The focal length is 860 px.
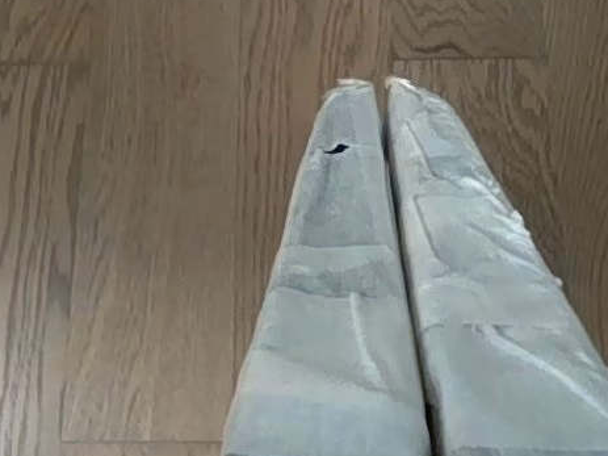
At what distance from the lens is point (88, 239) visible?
692 mm

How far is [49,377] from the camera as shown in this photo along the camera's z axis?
66.8 centimetres

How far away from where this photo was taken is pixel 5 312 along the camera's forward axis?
0.680m

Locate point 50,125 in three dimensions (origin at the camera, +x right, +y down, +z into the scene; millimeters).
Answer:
(-213, -86, 714)

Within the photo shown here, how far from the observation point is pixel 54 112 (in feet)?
2.352

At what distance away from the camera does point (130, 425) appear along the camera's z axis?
659 millimetres

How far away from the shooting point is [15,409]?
0.664 meters

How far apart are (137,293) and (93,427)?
104mm

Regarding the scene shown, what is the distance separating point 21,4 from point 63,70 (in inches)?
3.02

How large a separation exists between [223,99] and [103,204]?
132 millimetres

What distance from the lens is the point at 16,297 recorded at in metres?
0.683

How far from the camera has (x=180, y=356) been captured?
0.669 m

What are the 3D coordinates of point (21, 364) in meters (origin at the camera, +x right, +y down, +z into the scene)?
(-0.218, 0.105, 0.671)

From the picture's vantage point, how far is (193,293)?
680 mm

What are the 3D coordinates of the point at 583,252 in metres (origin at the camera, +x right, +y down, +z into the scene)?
(0.220, 0.019, 0.680)
